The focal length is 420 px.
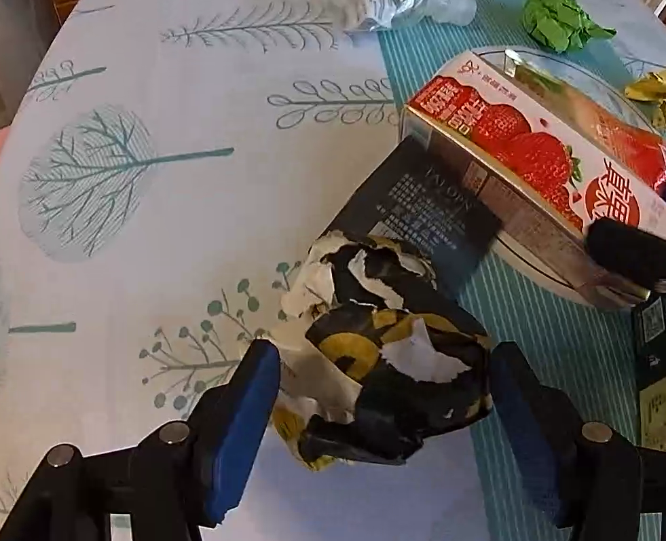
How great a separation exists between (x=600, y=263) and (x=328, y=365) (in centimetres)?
10.1

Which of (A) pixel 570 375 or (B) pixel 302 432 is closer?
(B) pixel 302 432

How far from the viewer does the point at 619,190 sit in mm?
153

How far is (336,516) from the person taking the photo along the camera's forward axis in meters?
0.136

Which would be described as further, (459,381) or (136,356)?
(136,356)

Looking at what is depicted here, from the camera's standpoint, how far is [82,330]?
15.7cm

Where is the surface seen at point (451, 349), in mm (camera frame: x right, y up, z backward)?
(34, -24, -117)

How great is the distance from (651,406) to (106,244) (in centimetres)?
25.9

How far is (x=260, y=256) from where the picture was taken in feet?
0.579

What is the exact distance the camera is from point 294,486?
5.53 inches

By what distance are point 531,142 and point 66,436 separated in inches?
9.34

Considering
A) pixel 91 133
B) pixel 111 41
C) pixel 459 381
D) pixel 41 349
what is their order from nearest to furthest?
pixel 459 381
pixel 41 349
pixel 91 133
pixel 111 41

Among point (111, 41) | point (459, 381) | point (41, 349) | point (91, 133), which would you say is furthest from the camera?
point (111, 41)

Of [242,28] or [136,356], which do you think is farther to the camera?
[242,28]

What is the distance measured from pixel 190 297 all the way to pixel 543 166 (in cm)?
16.0

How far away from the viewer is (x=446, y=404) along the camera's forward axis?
0.368ft

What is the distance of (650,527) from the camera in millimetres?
129

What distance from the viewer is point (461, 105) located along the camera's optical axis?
168 mm

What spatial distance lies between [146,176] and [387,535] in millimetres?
192

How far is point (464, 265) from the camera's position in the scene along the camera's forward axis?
0.171 m

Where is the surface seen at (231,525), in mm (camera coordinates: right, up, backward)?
(-41, -95, -132)

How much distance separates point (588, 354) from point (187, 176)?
0.685 feet

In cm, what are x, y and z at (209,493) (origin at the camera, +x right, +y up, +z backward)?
(-2.5, -4.4, -7.2)
